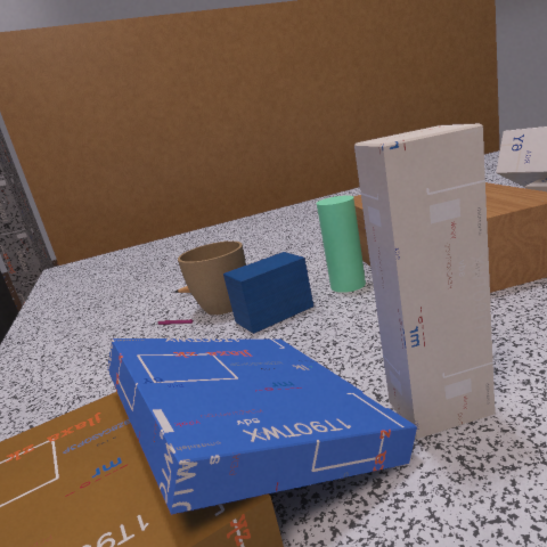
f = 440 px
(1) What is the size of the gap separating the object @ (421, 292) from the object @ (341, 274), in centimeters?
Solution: ~14 centimetres
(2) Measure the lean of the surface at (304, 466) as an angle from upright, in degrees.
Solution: ~0 degrees
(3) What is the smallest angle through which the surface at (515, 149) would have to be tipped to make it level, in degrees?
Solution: ~65 degrees
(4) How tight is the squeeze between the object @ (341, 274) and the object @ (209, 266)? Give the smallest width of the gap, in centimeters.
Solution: ~6 centimetres
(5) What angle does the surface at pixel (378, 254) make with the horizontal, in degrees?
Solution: ~90 degrees
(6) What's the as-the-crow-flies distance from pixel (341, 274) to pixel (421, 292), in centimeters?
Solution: ~18 centimetres
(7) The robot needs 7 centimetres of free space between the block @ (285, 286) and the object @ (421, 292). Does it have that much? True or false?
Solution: true
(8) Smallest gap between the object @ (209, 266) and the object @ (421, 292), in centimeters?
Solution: ~17 centimetres
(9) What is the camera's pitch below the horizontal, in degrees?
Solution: ~18 degrees
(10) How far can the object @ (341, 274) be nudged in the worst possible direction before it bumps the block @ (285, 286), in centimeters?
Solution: ~3 centimetres
